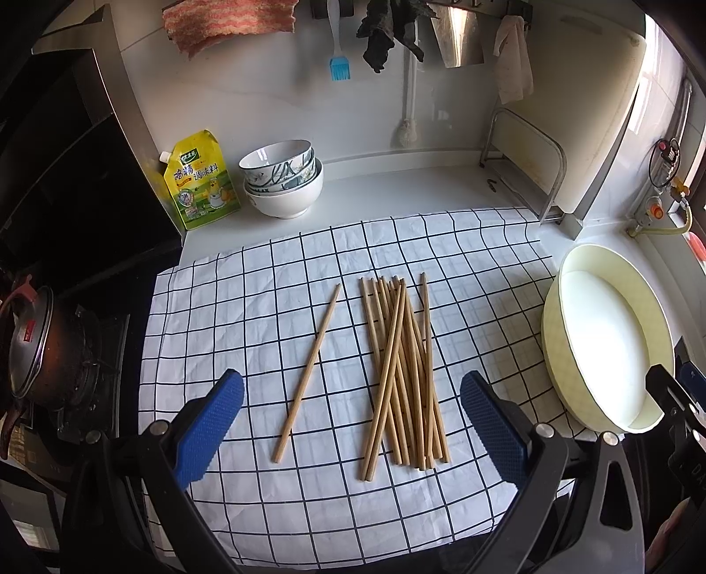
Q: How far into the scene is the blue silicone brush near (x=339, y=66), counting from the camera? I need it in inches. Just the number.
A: 11
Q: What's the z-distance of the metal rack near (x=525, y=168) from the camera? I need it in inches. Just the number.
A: 16
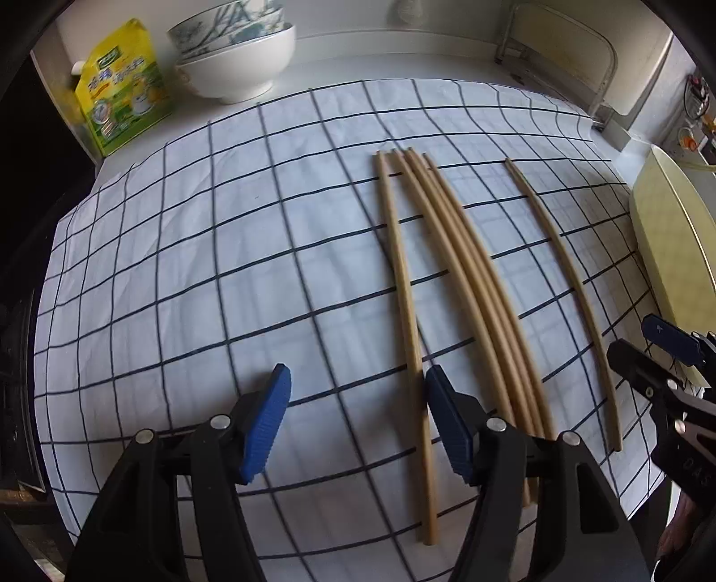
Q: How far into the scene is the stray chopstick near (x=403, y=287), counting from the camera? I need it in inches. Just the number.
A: 5
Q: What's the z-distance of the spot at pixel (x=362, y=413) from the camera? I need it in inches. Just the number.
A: 5
